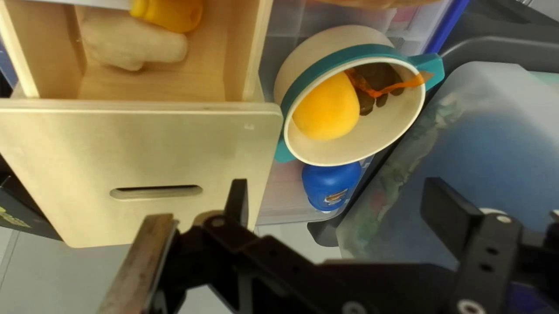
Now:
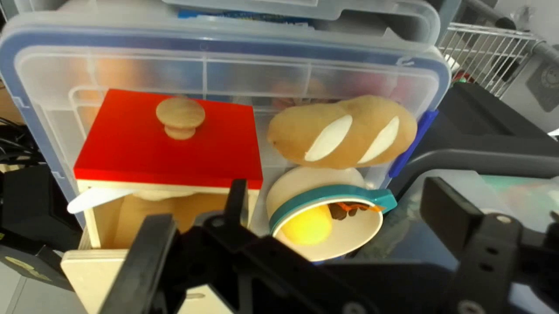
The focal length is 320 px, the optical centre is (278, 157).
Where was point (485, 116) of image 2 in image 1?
[518, 19]
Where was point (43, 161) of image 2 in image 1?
out of view
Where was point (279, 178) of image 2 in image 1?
[291, 52]
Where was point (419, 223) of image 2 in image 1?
[451, 131]
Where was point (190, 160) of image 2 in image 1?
out of view
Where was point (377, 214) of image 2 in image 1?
[419, 90]
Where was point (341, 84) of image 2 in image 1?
out of view
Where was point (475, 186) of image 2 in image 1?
[521, 78]
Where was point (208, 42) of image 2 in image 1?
out of view
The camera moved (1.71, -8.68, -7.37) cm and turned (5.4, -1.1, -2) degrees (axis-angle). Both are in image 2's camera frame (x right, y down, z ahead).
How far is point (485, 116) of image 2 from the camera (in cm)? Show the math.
In image 1: (518, 19)
Lens distortion: small
With the camera's turn undone = (518, 19) rotated by (-5.4, 1.1, 2) degrees = (523, 60)
Disparity in y = 60 - 116 = -56 px
Pixels from centre = 60 - 157 = -97 px
Depth = (focal length * move down - pixels from centre * move ahead) / disparity = (320 * (-8.68) - (-97) * (-7.37)) / (-56) = (-2777.6 - 714.89) / (-56) = -3492.49 / (-56) = 62.4 cm
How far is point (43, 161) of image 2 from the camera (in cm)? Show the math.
In image 1: out of view, so can't triangulate
Estimated depth ≈ 45.8 cm
